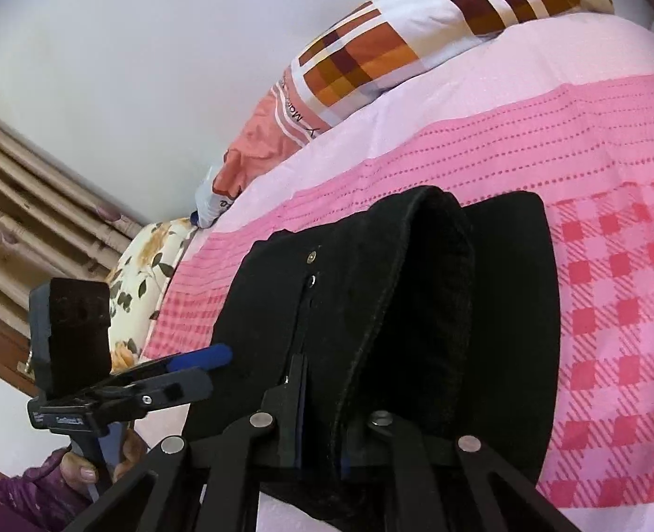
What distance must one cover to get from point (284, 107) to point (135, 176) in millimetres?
805

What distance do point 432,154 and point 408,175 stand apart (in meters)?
0.031

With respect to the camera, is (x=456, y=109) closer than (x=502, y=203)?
No

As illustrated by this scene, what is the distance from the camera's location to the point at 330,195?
0.332 meters

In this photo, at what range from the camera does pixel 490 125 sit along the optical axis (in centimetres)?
20.0

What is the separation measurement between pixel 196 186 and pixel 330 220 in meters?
0.795

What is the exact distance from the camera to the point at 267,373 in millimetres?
194

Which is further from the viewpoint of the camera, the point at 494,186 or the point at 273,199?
the point at 273,199

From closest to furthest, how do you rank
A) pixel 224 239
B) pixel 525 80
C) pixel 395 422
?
1. pixel 395 422
2. pixel 525 80
3. pixel 224 239

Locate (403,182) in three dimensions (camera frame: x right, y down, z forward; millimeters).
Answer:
(68, -75, 246)

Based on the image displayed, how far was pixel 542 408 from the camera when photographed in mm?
85

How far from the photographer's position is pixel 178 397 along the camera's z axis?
0.131m

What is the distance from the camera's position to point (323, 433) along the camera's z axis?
8.3 cm

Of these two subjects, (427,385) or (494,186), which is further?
(494,186)

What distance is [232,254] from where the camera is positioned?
1.596ft

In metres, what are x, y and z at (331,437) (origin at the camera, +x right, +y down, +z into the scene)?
(0.002, 0.053, 0.079)

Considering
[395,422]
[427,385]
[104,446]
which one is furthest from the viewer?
[104,446]

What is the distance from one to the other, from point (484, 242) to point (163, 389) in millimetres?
191

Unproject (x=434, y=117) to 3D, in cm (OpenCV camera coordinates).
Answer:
(11.5, -15.9, 26.4)

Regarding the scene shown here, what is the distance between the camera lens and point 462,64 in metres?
0.283

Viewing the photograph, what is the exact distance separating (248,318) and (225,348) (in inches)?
1.45

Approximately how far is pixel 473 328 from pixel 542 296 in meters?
0.038

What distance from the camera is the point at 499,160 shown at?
0.178 metres
